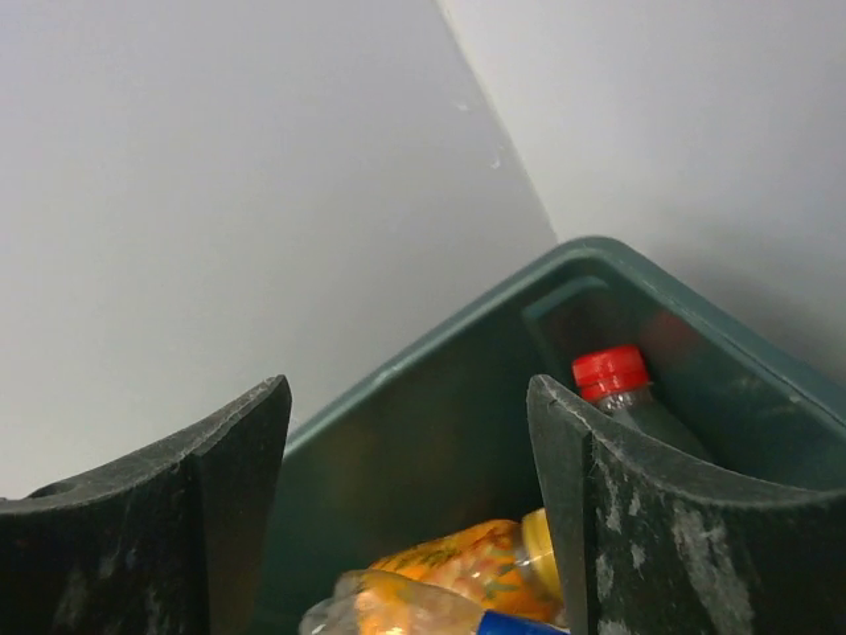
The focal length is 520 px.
Relative to the gripper, the bottle near x=612, y=377 is on the right.
Given the location of the bottle near x=612, y=377, the move that brings the bin near x=418, y=455 there in camera terms is 90 mm right, 43 mm up and 27 mm back.
